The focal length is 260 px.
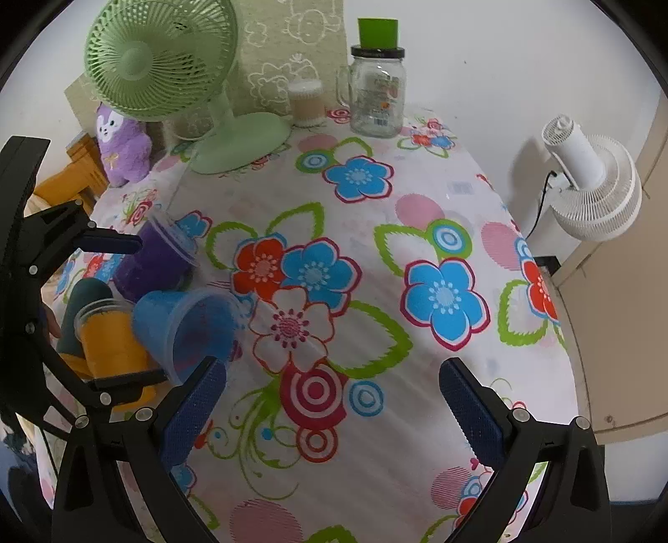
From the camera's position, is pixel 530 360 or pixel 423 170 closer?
pixel 530 360

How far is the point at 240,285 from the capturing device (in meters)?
0.224

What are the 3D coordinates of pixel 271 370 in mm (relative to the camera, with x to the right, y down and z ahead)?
(-46, 65, 185)

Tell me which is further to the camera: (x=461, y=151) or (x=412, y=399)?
(x=461, y=151)

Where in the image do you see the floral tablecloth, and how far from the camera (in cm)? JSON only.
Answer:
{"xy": [422, 234], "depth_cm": 23.7}

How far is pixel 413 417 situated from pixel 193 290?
0.738 ft

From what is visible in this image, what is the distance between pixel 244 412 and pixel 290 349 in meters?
0.062

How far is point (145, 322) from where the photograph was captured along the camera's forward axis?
0.149 m

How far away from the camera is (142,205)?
0.316m

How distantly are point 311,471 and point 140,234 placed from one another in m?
0.240

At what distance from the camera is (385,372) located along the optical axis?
0.178 metres

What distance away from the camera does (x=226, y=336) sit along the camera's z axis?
0.196m

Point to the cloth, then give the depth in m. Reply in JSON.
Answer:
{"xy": [376, 201], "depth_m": 0.263}

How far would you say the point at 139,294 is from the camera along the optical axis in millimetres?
192

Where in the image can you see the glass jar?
[378,98]

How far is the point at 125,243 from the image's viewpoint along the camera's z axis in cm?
14.9

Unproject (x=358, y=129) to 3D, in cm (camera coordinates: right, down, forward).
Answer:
(3.9, -23.4, 33.4)

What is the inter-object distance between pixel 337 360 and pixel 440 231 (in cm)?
16.0

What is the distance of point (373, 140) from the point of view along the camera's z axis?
0.330 meters

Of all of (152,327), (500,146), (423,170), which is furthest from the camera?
(500,146)
